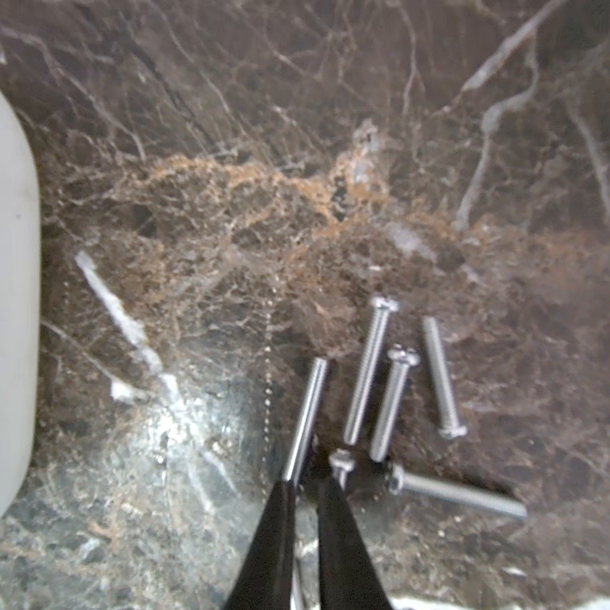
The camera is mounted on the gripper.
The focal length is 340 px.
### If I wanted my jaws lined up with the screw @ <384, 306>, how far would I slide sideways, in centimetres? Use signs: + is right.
+2.2

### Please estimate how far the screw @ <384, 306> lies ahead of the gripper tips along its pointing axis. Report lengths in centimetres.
2.3

